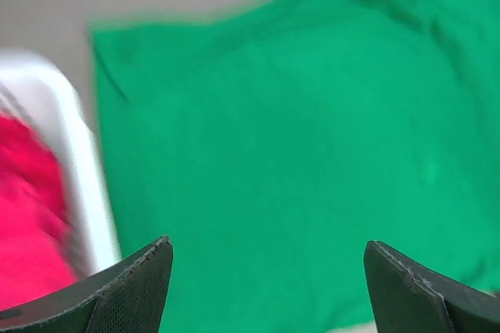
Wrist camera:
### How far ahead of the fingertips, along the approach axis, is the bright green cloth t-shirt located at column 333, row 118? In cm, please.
Approximately 27.3 cm

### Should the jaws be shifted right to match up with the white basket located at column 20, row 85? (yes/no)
No

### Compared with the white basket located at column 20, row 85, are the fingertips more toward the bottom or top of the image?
Bottom

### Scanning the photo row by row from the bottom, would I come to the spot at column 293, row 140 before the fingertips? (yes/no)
No

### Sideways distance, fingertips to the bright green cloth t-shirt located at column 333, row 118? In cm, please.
7.0 cm to the right

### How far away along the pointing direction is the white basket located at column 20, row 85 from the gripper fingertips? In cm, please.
Approximately 17.3 cm

